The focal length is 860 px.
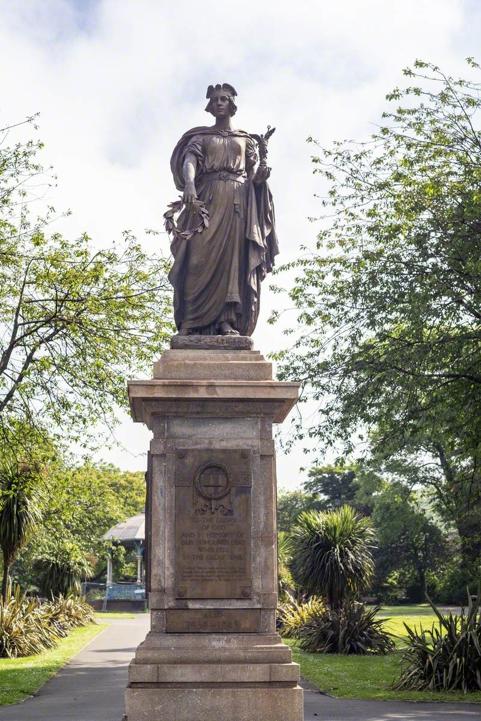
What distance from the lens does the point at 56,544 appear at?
24.6 m

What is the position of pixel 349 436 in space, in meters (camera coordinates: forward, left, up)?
(17.36, -2.20, -1.53)

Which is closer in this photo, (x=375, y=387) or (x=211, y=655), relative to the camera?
(x=211, y=655)

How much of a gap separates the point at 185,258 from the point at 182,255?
0.05m

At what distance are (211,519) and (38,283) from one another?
11.0 meters

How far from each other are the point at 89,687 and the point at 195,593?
7177 millimetres

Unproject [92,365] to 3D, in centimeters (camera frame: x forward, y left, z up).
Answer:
(1772, 304, -9)

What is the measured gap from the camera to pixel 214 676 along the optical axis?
7.32 metres

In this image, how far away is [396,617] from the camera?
113ft

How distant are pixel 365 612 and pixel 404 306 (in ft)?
28.7

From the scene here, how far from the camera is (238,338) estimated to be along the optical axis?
8.66 meters

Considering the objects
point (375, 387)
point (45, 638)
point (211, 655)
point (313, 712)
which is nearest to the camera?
point (211, 655)

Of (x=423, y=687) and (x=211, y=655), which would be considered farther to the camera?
(x=423, y=687)

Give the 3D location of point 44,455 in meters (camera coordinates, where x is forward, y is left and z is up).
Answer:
(17.77, 4.03, -1.96)

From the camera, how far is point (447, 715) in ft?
34.3

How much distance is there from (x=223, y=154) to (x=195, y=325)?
190cm

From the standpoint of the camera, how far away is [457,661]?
43.3 feet

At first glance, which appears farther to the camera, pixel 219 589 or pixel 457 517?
pixel 457 517

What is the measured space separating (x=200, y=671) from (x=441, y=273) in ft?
34.2

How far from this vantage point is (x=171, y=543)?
7.73 metres

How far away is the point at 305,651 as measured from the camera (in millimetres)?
19875

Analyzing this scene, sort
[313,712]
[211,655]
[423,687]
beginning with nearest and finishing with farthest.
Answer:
[211,655], [313,712], [423,687]

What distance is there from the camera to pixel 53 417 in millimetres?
17531
